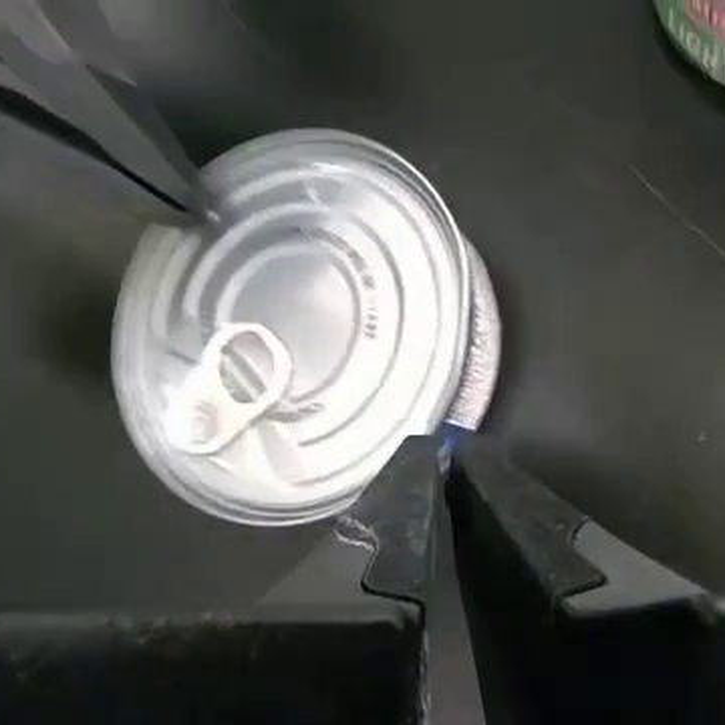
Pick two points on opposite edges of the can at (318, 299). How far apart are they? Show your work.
True span ≈ 8.2 cm
Opposite edges: (142, 452), (438, 197)
Apparent span = √((438 − 142)² + (452 − 197)²) = 391 px
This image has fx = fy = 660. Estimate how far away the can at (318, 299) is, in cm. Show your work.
Distance from the camera = focal length × true span / apparent span = 660 × 8.2 / 391 = 13.8 cm
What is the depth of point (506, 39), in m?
0.17
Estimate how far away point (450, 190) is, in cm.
16.7
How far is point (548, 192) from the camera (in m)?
0.16
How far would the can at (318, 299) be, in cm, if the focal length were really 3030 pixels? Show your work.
Distance from the camera = focal length × true span / apparent span = 3030 × 8.2 / 391 = 63.5 cm
